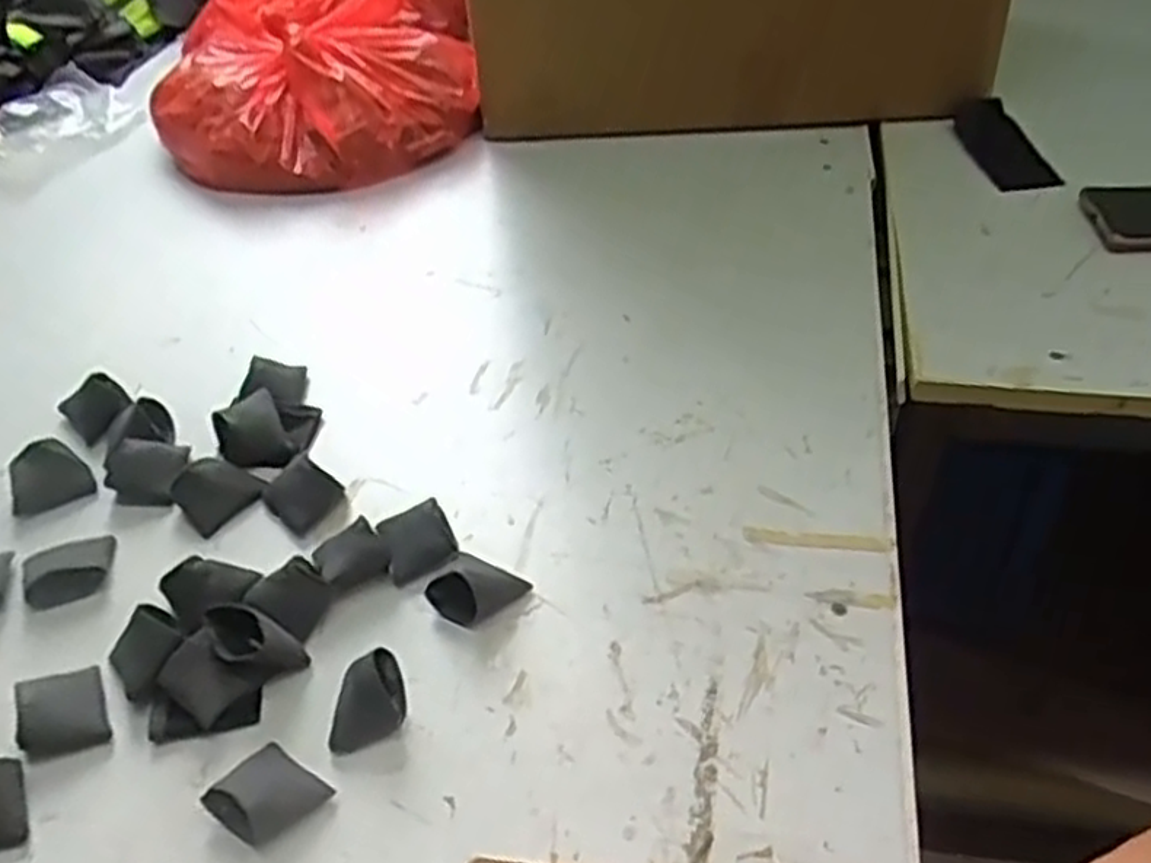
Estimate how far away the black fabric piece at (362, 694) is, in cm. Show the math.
Opposite edges: (378, 647), (357, 751)
True span: about 4.8 cm
Span in pixels = sqrt((378 - 357)^2 + (751 - 647)^2) = 106 px
Focal length: about 970 px
Depth = focal length * true span / span in pixels = 970 * 4.8 / 106 = 43.9 cm
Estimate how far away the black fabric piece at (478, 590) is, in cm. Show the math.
Opposite edges: (444, 619), (500, 568)
True span: about 3.8 cm
Span in pixels = sqrt((500 - 444)^2 + (619 - 568)^2) = 76 px
Depth = focal length * true span / span in pixels = 970 * 3.8 / 76 = 48.5 cm
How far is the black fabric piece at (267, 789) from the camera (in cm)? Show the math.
Opposite edges: (226, 829), (303, 766)
True span: about 4.2 cm
Span in pixels = sqrt((303 - 226)^2 + (829 - 766)^2) = 99 px
Depth = focal length * true span / span in pixels = 970 * 4.2 / 99 = 41.2 cm
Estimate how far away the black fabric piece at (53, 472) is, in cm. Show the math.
Opposite edges: (12, 510), (96, 481)
True span: about 5.0 cm
Span in pixels = sqrt((96 - 12)^2 + (510 - 481)^2) = 89 px
Depth = focal length * true span / span in pixels = 970 * 5.0 / 89 = 54.5 cm
